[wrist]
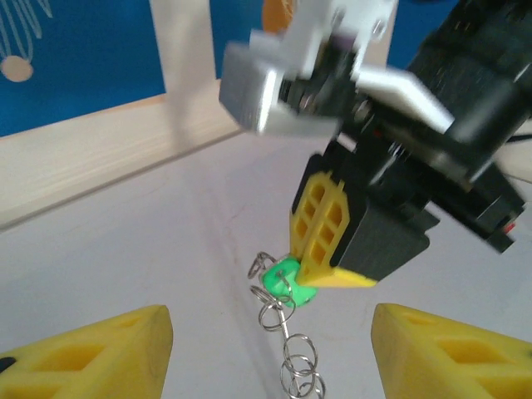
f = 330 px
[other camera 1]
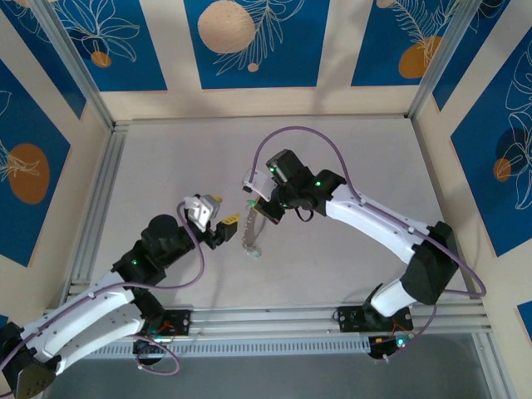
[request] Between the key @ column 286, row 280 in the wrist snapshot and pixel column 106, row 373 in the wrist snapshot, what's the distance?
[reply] 12.3 cm.
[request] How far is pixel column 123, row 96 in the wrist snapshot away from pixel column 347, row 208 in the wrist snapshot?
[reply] 57.3 cm.
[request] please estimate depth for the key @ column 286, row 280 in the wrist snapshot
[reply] 17.6 cm.
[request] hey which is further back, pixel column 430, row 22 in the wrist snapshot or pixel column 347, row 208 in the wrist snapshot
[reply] Pixel column 430, row 22 in the wrist snapshot.
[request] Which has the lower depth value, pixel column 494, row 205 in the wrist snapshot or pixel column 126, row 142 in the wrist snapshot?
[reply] Pixel column 494, row 205 in the wrist snapshot.
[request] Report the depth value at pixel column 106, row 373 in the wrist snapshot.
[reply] 6.0 cm.
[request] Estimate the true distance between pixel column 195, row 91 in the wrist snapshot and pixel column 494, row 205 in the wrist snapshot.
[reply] 66.8 cm.
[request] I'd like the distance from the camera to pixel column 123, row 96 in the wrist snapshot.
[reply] 59.7 cm.
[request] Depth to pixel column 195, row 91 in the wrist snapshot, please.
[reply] 70.0 cm.
